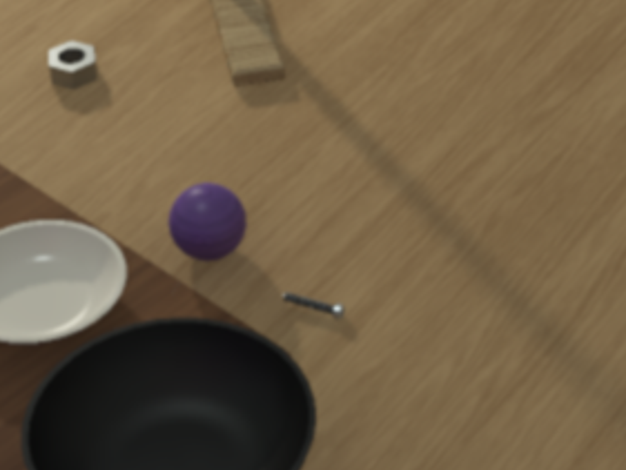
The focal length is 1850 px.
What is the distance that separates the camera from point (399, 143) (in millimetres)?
1021

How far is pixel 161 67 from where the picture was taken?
108.0 centimetres

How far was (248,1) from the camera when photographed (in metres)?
1.11

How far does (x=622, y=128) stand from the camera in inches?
40.34

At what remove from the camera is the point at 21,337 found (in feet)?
2.99

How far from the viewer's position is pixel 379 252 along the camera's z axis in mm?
956

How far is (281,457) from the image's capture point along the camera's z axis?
838 mm
